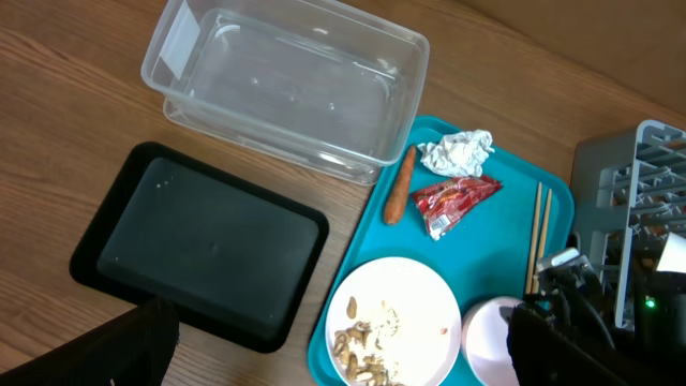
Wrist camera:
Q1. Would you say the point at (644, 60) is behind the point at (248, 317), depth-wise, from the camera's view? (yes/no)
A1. Yes.

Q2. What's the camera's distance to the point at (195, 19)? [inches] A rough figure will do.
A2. 18

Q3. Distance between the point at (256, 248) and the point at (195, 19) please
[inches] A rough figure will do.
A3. 12

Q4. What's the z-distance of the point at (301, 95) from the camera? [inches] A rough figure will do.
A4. 20

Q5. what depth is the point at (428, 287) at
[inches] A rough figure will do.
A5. 19

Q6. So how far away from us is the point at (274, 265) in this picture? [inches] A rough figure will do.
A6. 18

